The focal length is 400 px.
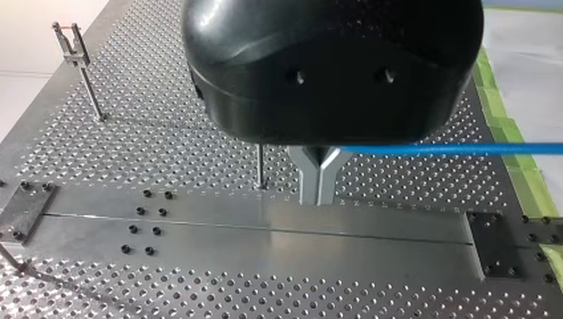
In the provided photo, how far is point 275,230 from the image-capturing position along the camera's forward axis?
540 millimetres

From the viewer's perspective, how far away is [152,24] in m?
0.895

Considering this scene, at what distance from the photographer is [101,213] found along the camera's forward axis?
550mm

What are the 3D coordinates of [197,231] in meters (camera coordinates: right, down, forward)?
(-0.116, 0.084, 0.535)

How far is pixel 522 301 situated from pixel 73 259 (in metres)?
0.545

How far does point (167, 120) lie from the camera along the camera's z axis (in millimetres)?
684

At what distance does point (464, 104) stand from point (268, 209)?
42.7 centimetres

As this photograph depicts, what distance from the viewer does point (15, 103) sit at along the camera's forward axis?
177.5cm

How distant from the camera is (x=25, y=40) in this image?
1756 millimetres

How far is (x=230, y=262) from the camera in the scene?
0.506 meters

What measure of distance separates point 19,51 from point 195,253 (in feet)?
5.868

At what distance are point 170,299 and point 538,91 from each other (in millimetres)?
757

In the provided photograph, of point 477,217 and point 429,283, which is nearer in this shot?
point 429,283

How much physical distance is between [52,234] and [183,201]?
170mm

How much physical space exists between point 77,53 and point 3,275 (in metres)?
0.314

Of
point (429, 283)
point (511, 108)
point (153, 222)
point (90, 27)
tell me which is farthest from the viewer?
point (90, 27)

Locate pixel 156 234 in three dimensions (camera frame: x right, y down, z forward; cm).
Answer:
(-16.9, 8.7, 53.0)

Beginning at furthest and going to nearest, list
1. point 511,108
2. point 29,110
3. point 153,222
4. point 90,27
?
point 90,27, point 511,108, point 29,110, point 153,222

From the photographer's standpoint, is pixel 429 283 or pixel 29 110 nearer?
pixel 429 283

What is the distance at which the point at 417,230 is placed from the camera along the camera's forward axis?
0.547m

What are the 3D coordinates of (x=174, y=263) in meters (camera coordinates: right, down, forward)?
(-0.137, 0.118, 0.503)

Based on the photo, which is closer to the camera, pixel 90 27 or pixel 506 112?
pixel 506 112

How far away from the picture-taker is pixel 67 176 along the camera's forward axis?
1.948 ft
